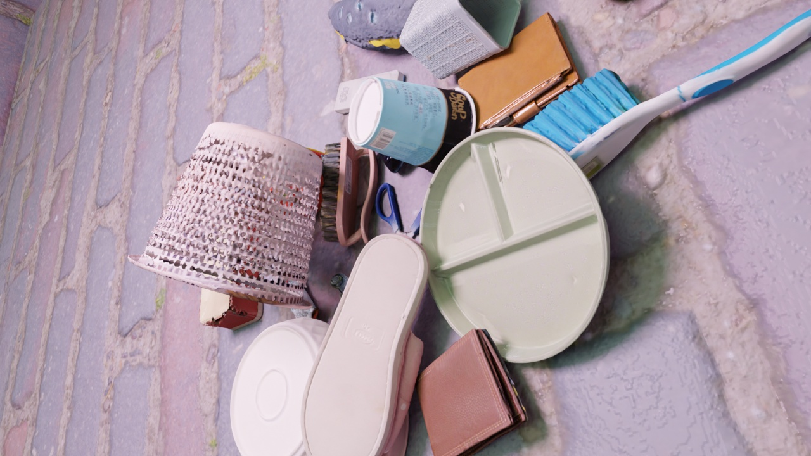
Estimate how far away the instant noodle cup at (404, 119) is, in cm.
68.0
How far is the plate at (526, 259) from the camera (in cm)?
57.2
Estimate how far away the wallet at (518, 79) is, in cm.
66.4
